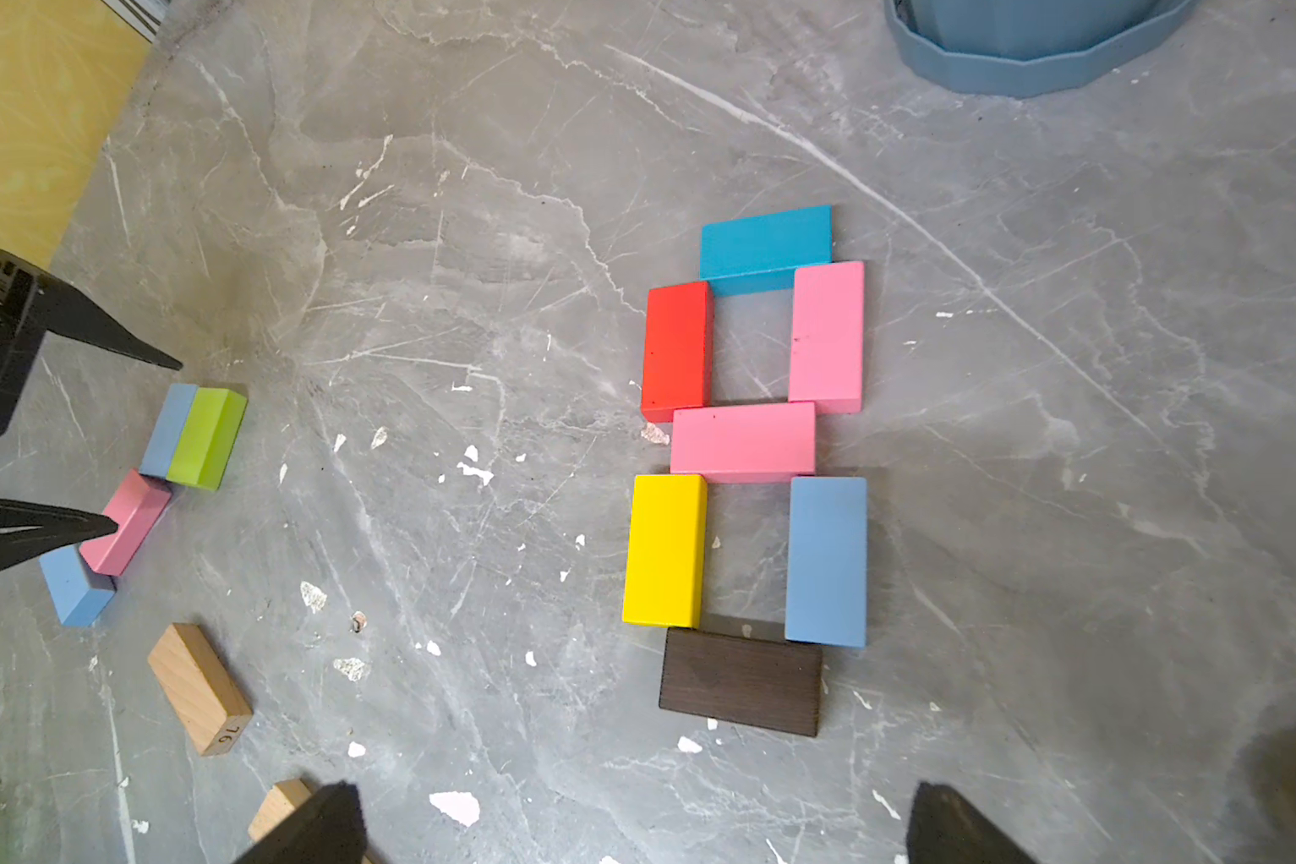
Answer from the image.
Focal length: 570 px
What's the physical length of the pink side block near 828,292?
6 cm.
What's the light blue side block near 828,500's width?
3 cm.
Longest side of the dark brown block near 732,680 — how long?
6 cm.
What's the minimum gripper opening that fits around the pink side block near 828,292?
3 cm.
